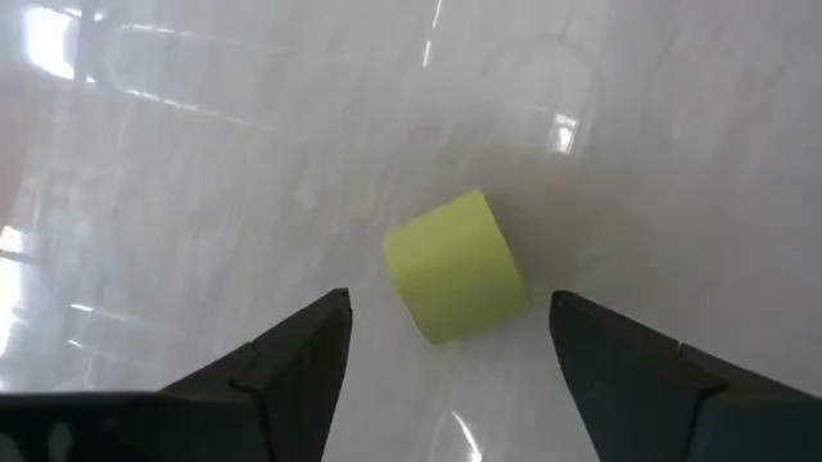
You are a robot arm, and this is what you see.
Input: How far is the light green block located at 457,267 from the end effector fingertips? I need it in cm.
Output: about 1.1 cm
